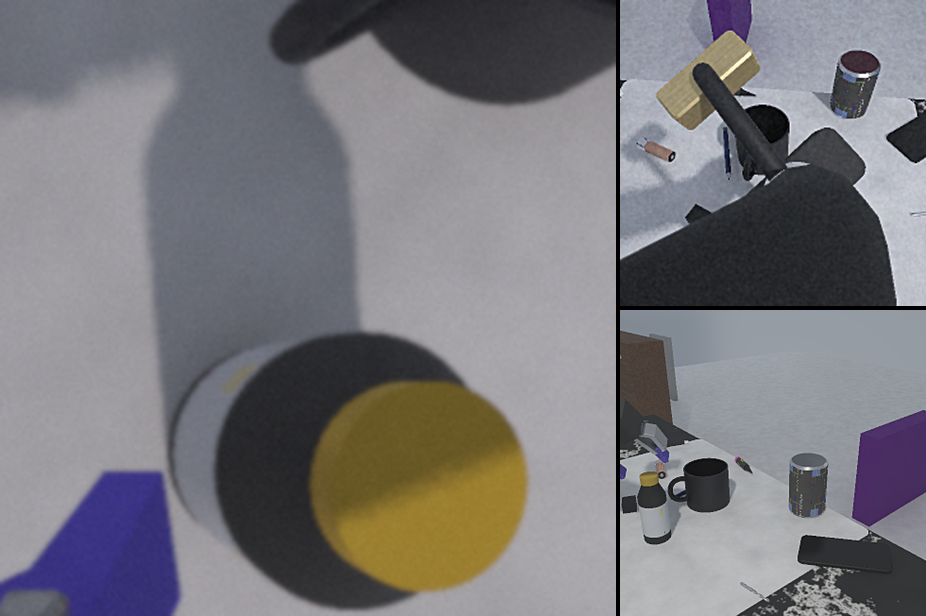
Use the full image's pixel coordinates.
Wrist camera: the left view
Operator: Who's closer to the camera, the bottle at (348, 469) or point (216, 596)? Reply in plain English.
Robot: Between the bottle at (348, 469) and point (216, 596), the one that comes first in depth is the bottle at (348, 469).
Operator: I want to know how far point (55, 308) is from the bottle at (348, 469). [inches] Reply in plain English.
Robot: The straight-line distance between point (55, 308) and the bottle at (348, 469) is 5.3 inches.
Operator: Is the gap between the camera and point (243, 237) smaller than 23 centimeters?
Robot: no
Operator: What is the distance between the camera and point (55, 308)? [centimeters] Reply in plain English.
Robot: Seen from the camera, point (55, 308) lies at a depth of 29.2 centimeters.
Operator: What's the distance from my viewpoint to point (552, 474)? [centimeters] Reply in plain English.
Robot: Point (552, 474) sits 31.6 centimeters from the camera.
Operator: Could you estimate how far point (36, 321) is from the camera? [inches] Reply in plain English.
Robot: The camera sees point (36, 321) at a depth of 11.5 inches.
